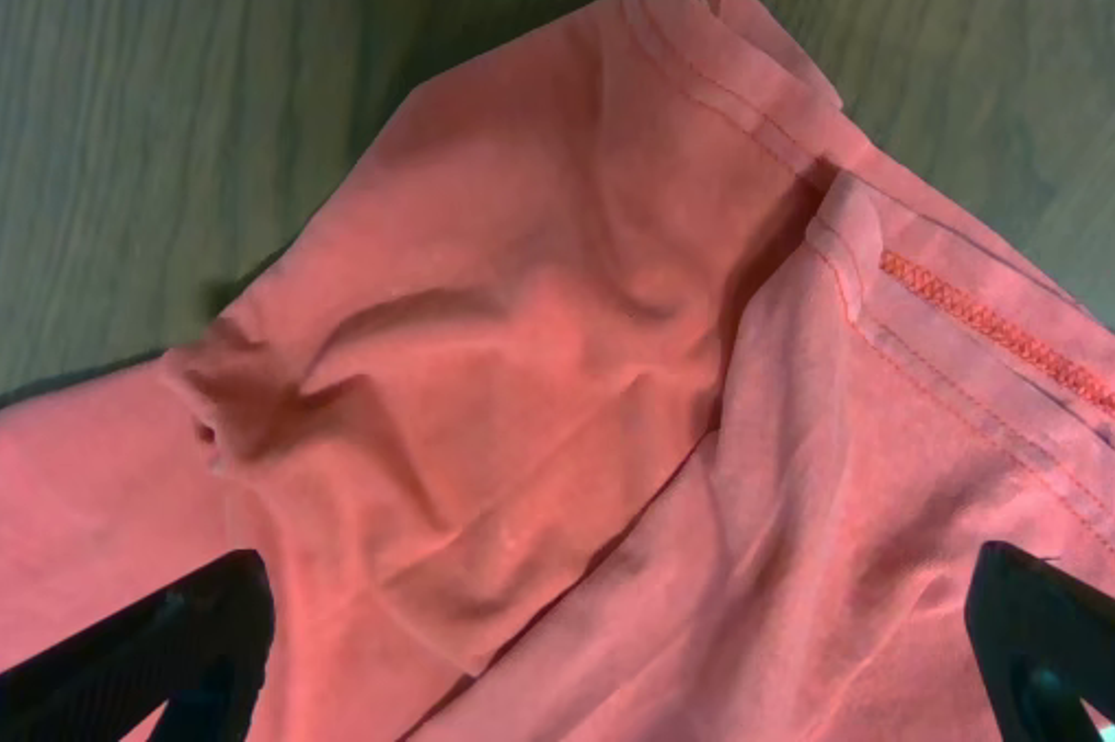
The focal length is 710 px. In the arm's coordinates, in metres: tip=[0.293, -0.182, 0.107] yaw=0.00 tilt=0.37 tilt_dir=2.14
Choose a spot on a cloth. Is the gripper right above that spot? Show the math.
Cloth: at (636, 395)
Spot straight below the gripper: (696, 420)
Offset right in the image ≈ -0.018 m
Offset up in the image ≈ 0.006 m
Image right, in the arm's axes = (cos(yaw), sin(yaw)) = (cos(0.00), sin(0.00)) = (1.000, 0.000)
Image up, in the arm's axes = (-sin(yaw), cos(yaw)) = (0.000, 1.000)
Move = offset right × image right + offset up × image up = -0.018 × (1.000, 0.000) + 0.006 × (0.000, 1.000) = (-0.018, 0.006) m
New position = tip + move = (0.293, -0.182) + (-0.018, 0.006) = (0.275, -0.176) m
Length of the move = √((-0.018)² + 0.006²) = 0.019 m
Lined up (within 0.02 m)? 0.019 < 0.02, so yes
